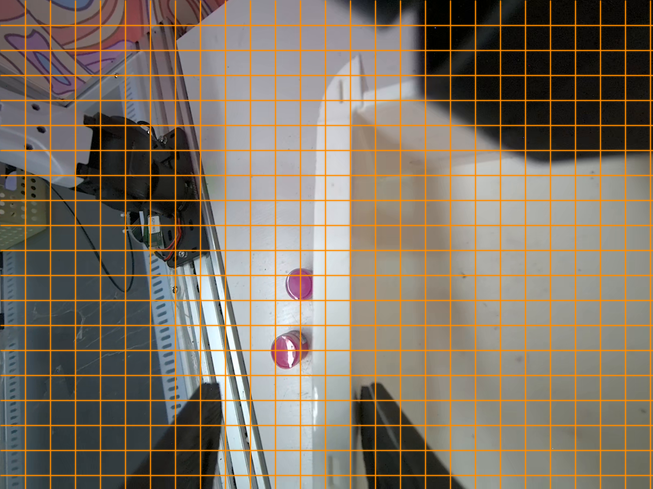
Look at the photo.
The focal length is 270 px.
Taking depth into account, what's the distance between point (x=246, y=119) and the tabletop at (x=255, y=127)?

approx. 0.8 inches

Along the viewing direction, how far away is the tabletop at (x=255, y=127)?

approx. 15.2 inches

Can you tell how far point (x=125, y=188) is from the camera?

approx. 11.2 inches

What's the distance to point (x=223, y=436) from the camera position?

approx. 13.3 inches

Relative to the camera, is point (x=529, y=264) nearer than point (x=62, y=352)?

yes

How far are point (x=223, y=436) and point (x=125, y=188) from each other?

approx. 12.2 inches

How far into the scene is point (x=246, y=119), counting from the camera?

approx. 15.4 inches

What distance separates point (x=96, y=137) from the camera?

approx. 10.4 inches

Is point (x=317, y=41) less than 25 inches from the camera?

yes

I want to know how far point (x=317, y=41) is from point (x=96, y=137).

approx. 11.8 inches

